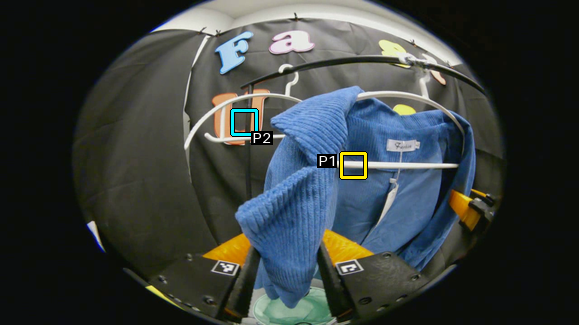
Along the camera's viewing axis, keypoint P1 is 12.7cm out.
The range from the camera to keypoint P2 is 59.8cm.
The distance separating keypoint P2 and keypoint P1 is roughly 58.1cm.
